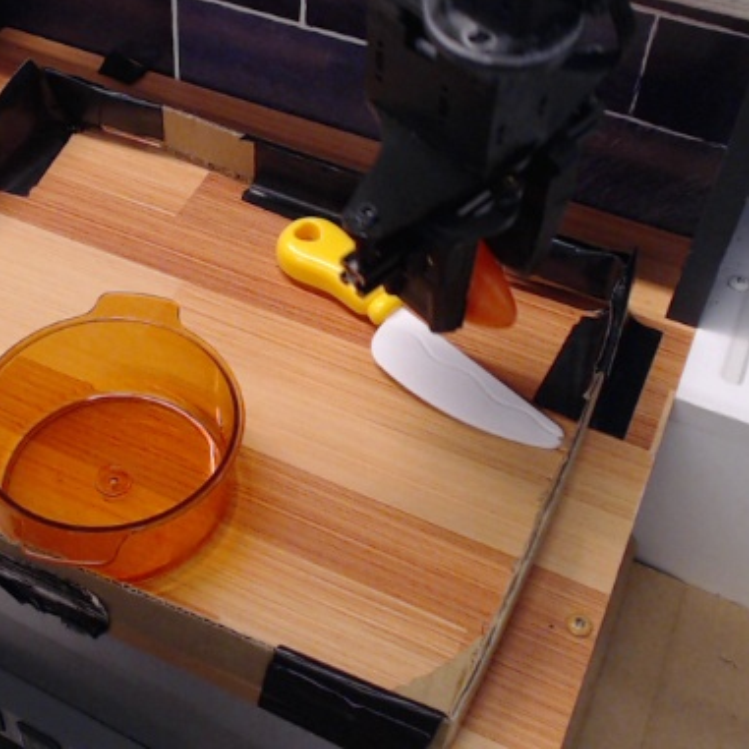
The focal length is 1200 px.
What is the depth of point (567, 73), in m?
0.349
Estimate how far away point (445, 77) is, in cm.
31.2
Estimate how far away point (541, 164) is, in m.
0.351
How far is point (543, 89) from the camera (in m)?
0.317
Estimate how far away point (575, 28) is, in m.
0.293
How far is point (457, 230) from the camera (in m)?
0.332
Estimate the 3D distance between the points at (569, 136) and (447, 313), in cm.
6.3
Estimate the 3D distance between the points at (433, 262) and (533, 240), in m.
0.055
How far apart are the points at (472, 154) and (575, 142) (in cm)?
4.9
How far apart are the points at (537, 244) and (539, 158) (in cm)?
3.3
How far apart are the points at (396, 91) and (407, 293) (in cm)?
7.0
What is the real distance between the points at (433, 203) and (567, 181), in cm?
6.1
